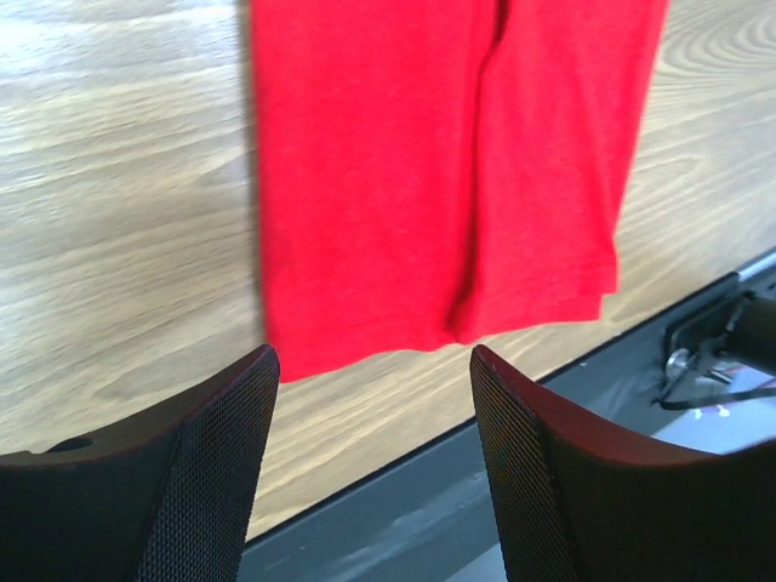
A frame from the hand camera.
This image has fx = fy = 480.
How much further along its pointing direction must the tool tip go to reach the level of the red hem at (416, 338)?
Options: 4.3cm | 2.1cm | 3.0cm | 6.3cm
6.3cm
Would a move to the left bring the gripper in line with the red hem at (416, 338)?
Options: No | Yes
No
